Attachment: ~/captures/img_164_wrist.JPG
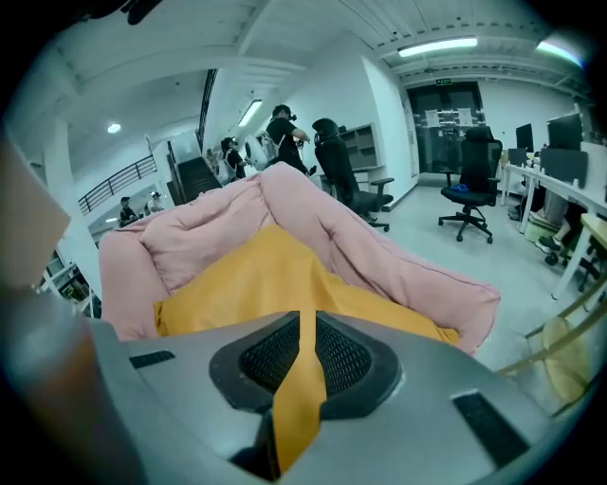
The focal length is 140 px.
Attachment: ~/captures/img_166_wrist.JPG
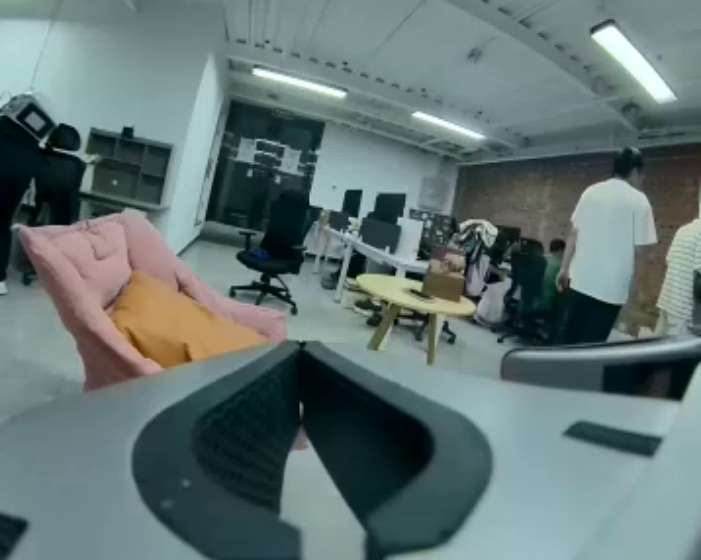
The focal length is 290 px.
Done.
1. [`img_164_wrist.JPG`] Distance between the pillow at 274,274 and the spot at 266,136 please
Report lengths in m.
1.57
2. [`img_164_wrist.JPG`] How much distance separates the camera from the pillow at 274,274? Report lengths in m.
0.25
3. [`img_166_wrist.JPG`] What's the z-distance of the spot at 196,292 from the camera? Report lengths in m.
0.93
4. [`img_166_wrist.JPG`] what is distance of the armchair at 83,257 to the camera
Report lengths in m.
0.49
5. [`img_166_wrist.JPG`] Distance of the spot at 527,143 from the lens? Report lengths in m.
4.40
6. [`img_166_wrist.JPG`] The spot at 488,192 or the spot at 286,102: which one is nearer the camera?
spot at 286,102
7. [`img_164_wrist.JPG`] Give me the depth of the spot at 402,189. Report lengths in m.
2.13
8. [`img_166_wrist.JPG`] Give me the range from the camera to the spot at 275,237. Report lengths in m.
2.66
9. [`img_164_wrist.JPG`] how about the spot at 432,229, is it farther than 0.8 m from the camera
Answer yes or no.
yes
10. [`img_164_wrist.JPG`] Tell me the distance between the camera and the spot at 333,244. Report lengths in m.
0.36
